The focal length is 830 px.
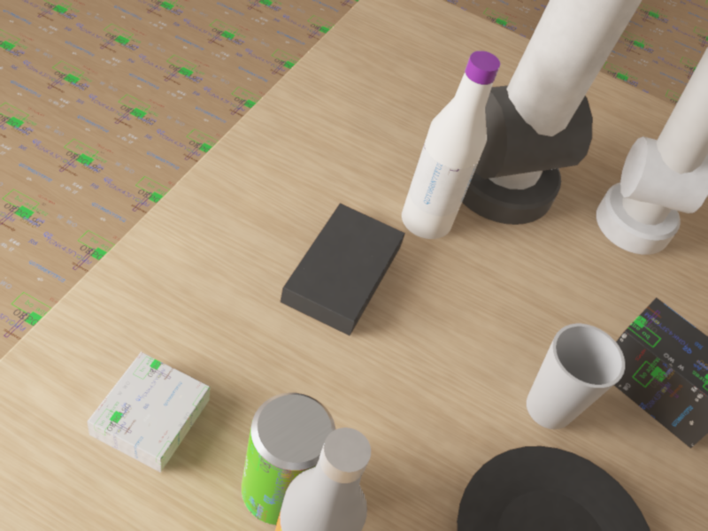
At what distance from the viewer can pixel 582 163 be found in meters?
1.077

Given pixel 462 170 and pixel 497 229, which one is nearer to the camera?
pixel 462 170

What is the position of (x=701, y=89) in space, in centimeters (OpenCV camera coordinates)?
(35.8, -18.1, 85.5)

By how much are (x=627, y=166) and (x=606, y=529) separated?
0.424 metres

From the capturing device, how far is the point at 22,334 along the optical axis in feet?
5.528

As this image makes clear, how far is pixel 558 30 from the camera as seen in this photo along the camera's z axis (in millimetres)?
803

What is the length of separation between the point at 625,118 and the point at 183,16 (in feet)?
5.274

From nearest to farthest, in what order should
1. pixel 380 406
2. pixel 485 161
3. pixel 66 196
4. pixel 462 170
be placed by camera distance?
pixel 380 406
pixel 462 170
pixel 485 161
pixel 66 196

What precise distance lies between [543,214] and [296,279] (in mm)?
332

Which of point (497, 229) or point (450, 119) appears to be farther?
point (497, 229)

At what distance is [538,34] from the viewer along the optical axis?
0.834 metres

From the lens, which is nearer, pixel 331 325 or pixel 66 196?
pixel 331 325

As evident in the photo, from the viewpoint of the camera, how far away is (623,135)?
112.7cm

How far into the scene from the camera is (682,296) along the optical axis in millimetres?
964

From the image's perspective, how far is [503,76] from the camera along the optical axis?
116.1 centimetres

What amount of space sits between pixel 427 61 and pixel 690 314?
486 millimetres

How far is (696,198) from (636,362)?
0.722 ft

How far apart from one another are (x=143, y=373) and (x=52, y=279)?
3.682 feet

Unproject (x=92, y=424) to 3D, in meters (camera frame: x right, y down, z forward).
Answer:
(-0.226, 0.137, 0.716)

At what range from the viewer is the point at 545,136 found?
90.5cm

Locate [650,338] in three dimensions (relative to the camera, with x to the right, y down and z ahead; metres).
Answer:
(0.293, 0.072, 0.818)

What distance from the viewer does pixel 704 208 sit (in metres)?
1.064

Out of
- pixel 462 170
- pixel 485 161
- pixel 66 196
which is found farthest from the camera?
pixel 66 196
